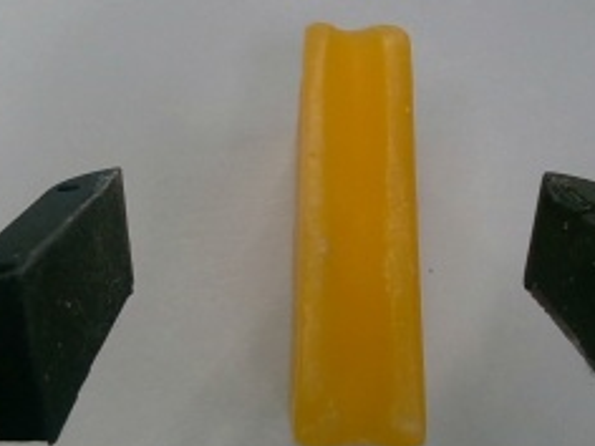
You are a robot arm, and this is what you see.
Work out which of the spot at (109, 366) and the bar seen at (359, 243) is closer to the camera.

the bar seen at (359, 243)

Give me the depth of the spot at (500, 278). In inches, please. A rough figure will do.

about 8 in

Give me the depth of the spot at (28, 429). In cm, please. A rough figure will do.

about 8 cm

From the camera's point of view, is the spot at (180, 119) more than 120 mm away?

yes

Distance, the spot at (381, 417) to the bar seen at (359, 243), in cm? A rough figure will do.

about 4 cm

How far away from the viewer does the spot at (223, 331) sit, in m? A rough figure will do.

about 0.19 m

